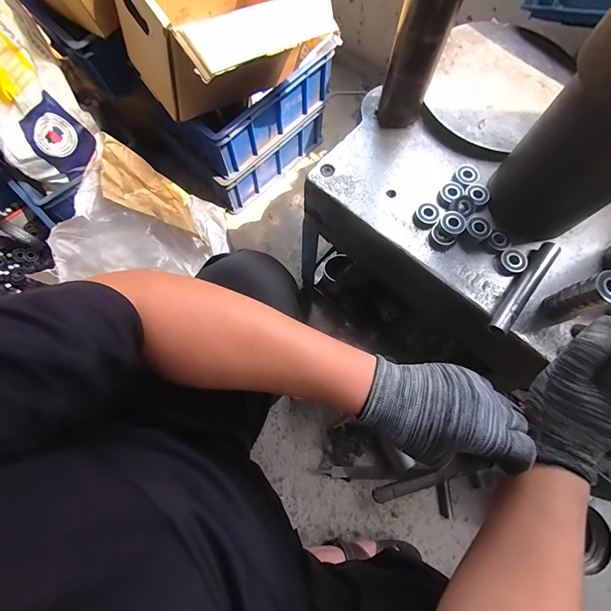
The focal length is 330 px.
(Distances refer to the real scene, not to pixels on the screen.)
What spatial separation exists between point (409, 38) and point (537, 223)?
28.5 cm

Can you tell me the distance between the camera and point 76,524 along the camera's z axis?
19.8 cm

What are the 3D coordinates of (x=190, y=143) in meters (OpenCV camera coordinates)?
(-0.301, -0.425, 0.868)

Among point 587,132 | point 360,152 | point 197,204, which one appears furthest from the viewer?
point 197,204

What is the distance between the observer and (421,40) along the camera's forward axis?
0.410 m

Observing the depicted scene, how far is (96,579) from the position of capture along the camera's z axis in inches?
7.52

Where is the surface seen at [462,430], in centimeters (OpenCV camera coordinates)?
(12.8, 10.1, 27.0)

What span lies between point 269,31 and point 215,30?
0.298ft

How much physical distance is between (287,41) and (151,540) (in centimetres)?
70.9

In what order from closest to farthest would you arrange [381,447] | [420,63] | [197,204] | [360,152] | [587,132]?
[587,132]
[420,63]
[360,152]
[381,447]
[197,204]

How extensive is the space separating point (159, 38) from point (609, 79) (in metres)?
0.671

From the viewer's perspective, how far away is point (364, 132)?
0.520 metres

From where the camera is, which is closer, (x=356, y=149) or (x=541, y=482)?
(x=541, y=482)

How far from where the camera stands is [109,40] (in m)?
0.664

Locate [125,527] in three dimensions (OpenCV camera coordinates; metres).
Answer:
(-0.121, 0.150, 0.223)

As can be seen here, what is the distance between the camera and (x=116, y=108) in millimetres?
862

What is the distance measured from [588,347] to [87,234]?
0.849 metres

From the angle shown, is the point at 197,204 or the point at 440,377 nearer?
the point at 440,377

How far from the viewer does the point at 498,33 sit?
55.4 centimetres

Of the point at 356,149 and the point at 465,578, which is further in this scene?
the point at 356,149

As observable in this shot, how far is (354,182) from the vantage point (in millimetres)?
495

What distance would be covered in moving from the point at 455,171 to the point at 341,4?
93.2cm

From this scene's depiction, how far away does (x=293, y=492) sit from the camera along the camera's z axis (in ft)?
2.519
